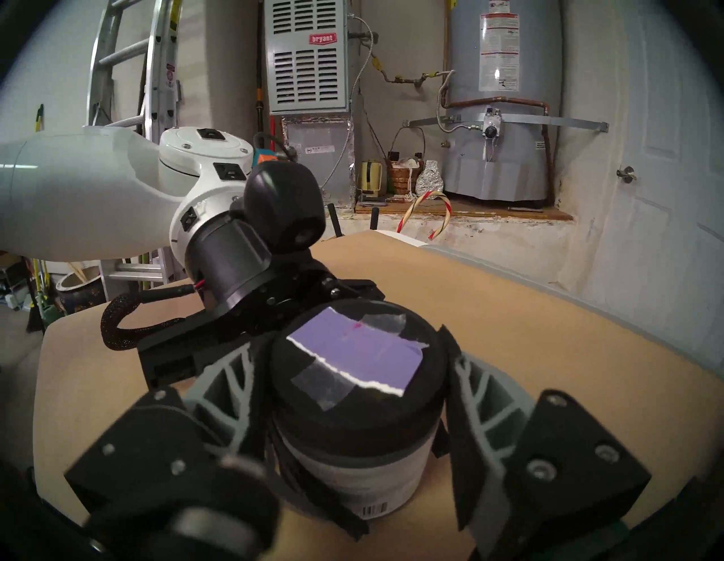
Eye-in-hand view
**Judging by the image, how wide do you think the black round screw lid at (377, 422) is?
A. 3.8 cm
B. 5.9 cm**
B

